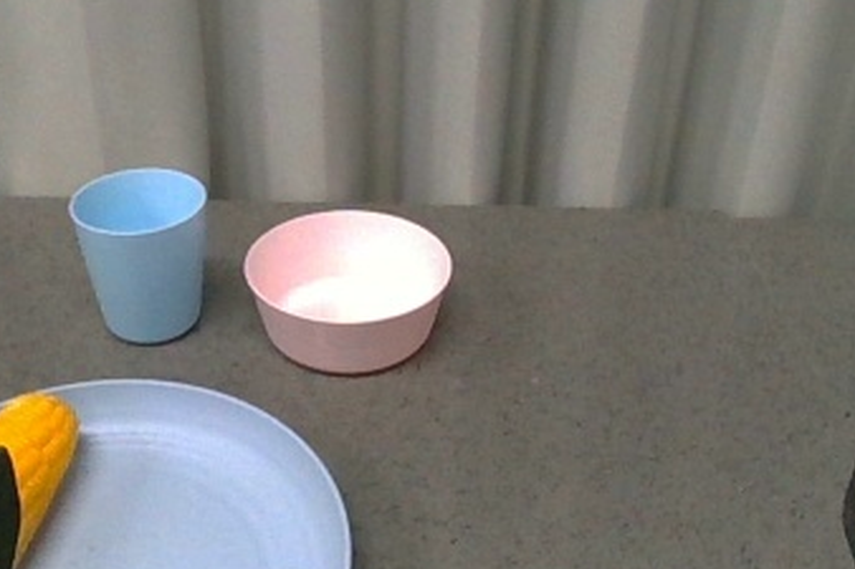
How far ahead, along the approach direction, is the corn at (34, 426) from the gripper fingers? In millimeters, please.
~288 mm
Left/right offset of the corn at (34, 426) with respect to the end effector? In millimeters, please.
Left 147 mm
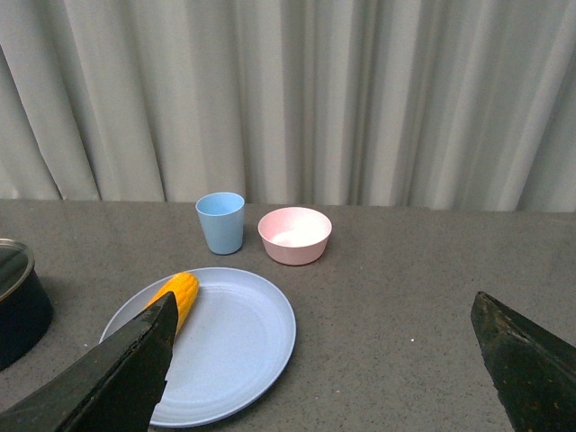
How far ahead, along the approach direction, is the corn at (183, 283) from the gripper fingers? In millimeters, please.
~288 mm
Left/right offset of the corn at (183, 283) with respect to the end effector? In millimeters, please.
Left 147 mm
